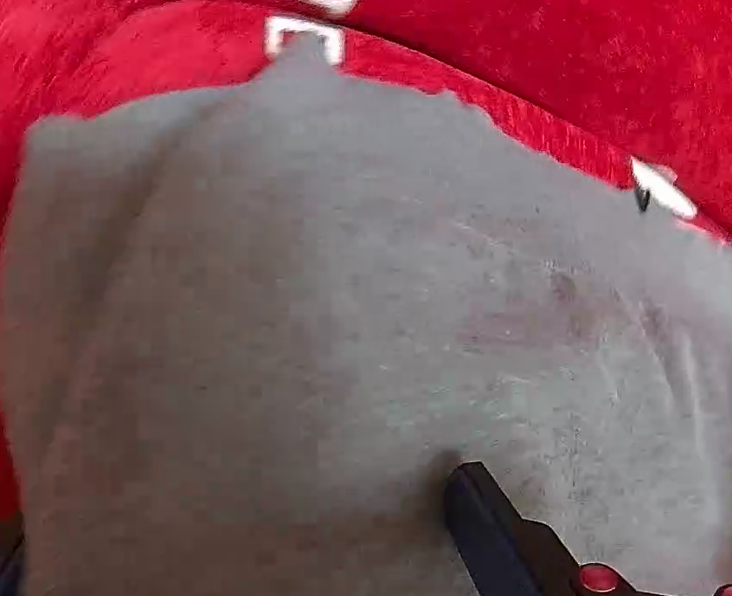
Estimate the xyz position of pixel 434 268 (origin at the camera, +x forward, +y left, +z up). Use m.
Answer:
(0.166, -0.022, 0.009)

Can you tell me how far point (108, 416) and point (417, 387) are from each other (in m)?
0.08

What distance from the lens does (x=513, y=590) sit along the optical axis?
8.6 cm

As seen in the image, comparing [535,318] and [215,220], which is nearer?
[215,220]

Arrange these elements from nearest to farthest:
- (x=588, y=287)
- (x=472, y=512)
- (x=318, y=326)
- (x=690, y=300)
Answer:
(x=472, y=512) → (x=318, y=326) → (x=588, y=287) → (x=690, y=300)

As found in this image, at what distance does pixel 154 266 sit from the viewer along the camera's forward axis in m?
0.13

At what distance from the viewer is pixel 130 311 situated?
11.9 cm

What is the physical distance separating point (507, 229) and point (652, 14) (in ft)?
0.46

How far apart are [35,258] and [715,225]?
42.1cm

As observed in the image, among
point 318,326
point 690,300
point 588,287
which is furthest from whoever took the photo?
point 690,300

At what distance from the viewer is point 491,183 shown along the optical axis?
0.21m

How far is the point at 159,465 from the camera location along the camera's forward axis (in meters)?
0.10

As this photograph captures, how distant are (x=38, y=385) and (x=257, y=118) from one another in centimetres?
10.7

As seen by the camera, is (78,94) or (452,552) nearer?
(452,552)

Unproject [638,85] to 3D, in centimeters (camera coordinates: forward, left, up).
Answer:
(24.4, -15.1, 11.2)

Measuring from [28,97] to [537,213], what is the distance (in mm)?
213

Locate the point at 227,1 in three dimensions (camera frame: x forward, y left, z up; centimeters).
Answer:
(22.1, 6.0, 14.3)

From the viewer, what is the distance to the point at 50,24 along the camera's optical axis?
0.19 m

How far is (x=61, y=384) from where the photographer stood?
10.5cm

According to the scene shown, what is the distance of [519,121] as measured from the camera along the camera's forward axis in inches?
10.03

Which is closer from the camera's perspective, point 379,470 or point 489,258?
point 379,470

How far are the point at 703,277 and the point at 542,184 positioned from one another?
126 millimetres

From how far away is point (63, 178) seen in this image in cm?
13.1
